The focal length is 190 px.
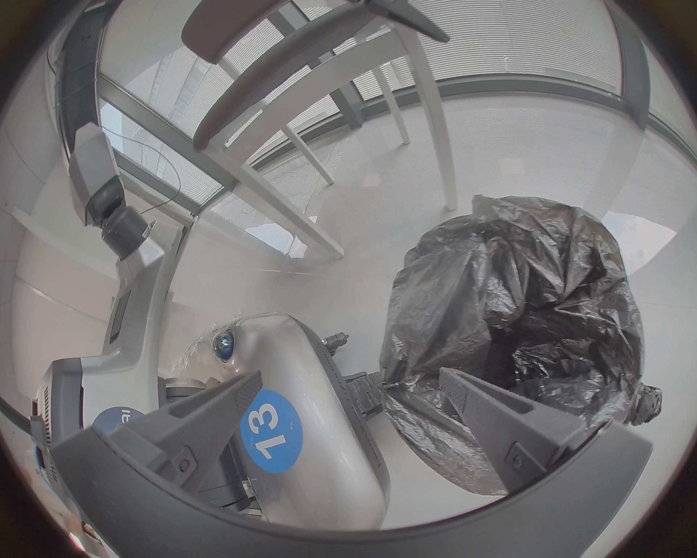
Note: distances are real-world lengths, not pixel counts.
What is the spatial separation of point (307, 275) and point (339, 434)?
0.473m

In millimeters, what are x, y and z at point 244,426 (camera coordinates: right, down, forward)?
(-130, 183, 179)

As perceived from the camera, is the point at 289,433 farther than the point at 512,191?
No

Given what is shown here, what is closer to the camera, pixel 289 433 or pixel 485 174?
pixel 289 433

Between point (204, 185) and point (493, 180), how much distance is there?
2.566m

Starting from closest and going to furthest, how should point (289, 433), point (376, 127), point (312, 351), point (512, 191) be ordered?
point (289, 433), point (312, 351), point (512, 191), point (376, 127)

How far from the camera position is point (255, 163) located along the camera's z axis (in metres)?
1.230

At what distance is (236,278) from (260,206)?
1.478 feet

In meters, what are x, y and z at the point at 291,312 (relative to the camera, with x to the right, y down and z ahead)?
(-0.178, 0.103, 0.568)

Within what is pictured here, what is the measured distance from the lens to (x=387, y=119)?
0.691m

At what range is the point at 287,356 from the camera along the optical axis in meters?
0.216

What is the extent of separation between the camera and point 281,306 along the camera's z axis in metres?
0.598

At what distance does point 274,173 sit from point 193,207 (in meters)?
2.019

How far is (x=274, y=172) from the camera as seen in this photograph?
1.069m

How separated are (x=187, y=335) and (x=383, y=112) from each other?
1746mm

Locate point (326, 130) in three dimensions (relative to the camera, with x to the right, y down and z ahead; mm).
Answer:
(-124, -856, 902)

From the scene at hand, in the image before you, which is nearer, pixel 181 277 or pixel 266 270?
pixel 266 270

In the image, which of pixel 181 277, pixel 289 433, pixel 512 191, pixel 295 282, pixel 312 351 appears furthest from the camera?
pixel 181 277

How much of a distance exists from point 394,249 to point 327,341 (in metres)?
0.274

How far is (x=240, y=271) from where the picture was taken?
2.759 ft

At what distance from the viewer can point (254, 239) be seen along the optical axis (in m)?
0.882

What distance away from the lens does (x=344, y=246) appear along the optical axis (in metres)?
0.549

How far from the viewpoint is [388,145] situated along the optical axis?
24.31 inches
